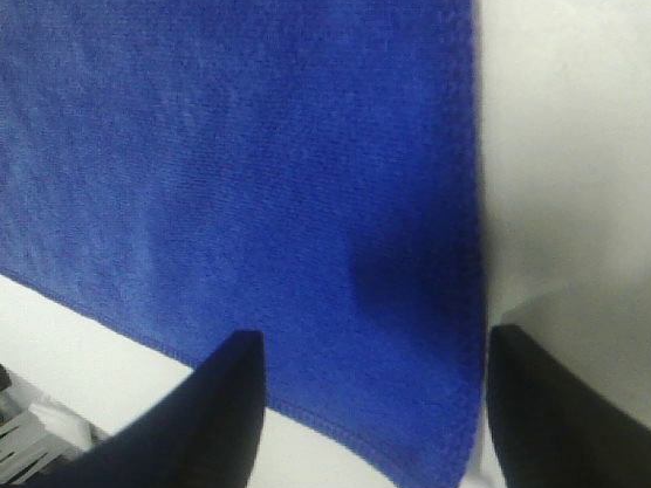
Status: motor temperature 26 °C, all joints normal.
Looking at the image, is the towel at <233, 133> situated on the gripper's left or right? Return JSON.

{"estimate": "left"}

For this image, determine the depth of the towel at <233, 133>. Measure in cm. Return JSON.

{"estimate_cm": 12.3}

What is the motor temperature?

26 °C

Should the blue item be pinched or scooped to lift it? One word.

Pinched

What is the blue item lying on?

A white surface

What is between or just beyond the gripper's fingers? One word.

Cloth

